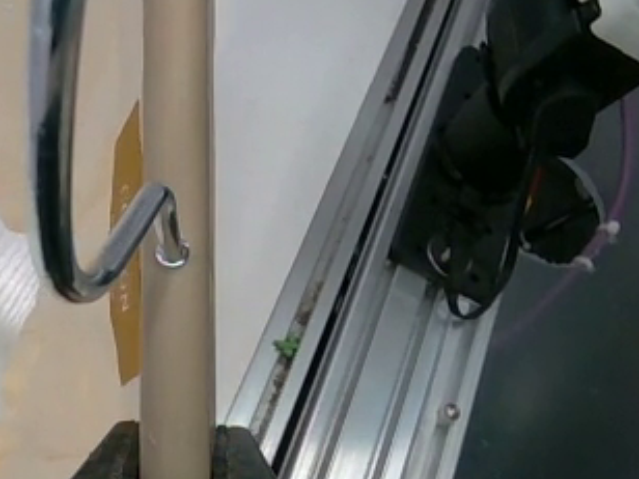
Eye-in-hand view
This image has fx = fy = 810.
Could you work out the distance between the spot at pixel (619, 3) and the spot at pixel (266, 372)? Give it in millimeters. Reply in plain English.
Straight line: 247 mm.

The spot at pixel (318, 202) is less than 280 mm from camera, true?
no

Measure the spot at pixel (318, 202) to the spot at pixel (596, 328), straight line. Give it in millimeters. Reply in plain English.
Roughly 202 mm.

